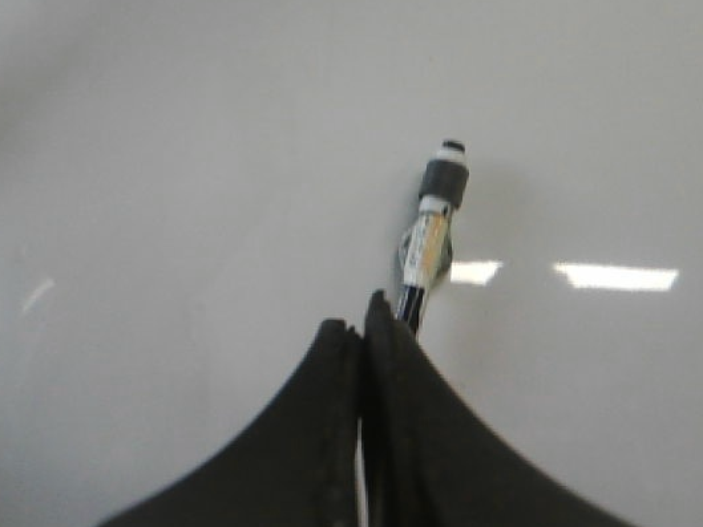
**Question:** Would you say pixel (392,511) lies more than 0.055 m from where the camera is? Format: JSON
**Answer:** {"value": true}

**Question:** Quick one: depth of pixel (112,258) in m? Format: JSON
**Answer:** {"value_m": 0.385}

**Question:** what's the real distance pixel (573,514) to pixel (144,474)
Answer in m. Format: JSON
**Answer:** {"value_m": 0.344}

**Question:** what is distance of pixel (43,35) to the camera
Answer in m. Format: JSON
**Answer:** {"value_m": 0.406}

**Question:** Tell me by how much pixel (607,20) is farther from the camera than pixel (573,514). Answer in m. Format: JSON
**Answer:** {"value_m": 0.307}

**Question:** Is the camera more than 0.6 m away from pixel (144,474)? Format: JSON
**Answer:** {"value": false}

